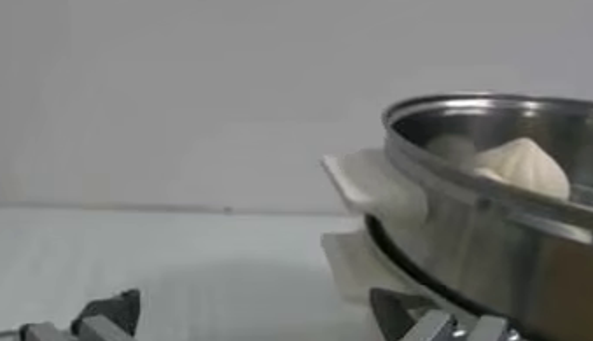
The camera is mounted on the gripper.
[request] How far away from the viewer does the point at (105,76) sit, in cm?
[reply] ~68.0 centimetres
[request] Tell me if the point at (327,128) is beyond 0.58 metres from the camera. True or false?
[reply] true
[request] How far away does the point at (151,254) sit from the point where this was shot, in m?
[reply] ~0.638 metres
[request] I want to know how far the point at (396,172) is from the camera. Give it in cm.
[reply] ~35.7 centimetres
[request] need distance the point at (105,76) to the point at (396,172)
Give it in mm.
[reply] ~451 millimetres
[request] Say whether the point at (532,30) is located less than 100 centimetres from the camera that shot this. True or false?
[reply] true
